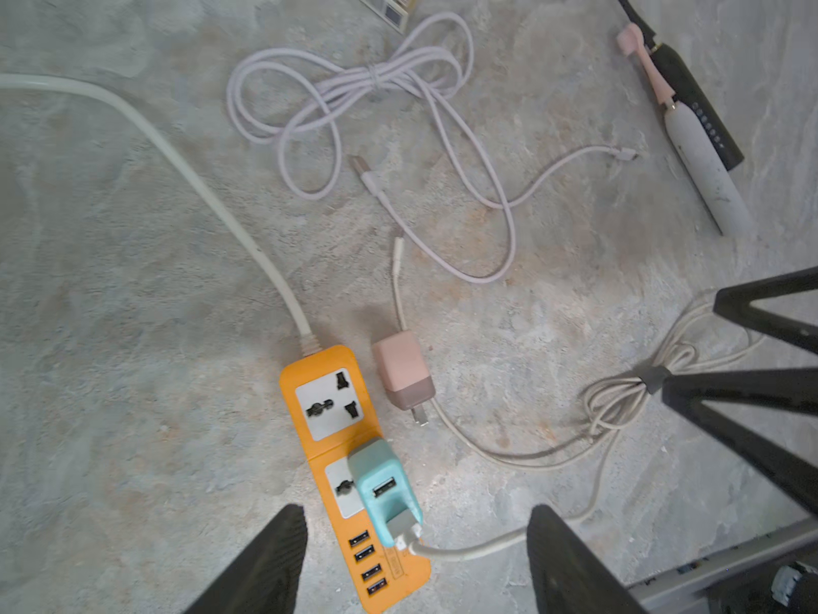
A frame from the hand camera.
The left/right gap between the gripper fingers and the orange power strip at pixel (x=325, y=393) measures 6 cm to the left.
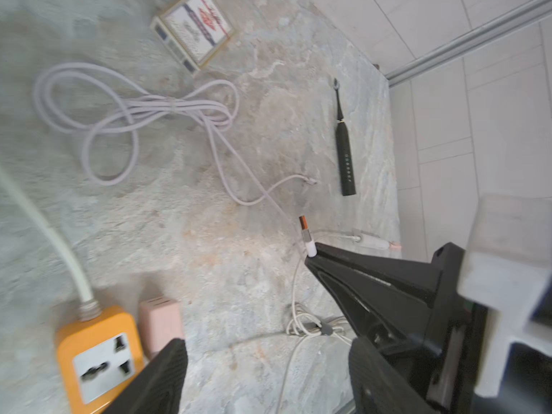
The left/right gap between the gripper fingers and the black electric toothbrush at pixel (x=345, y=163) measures 15 cm to the right.
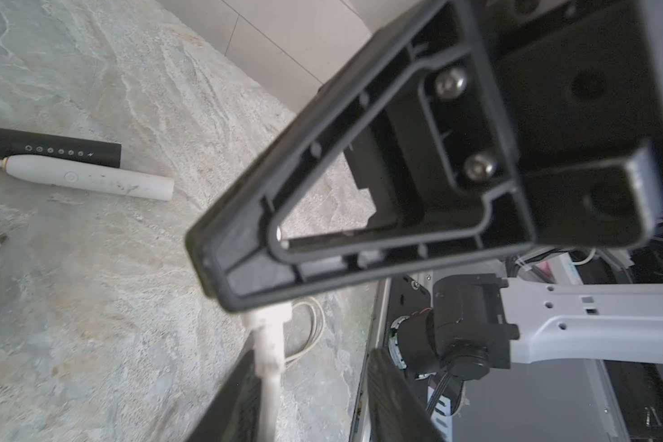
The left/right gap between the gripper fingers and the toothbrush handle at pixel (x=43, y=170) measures 24 cm to the left.
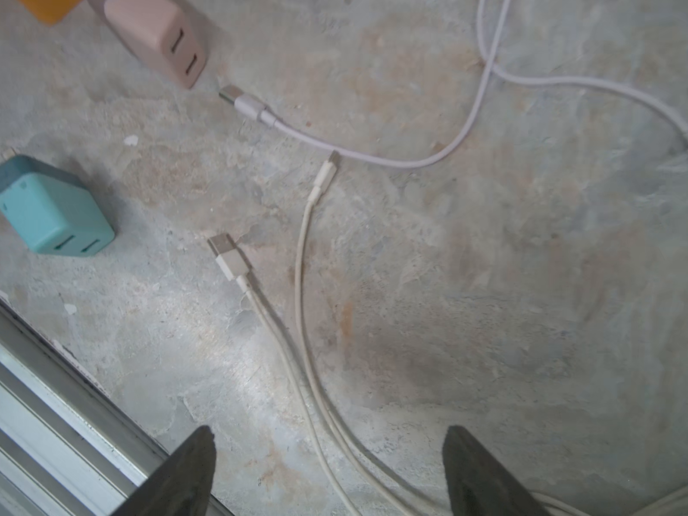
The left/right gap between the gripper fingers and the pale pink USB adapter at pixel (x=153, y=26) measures 10 cm to the left.
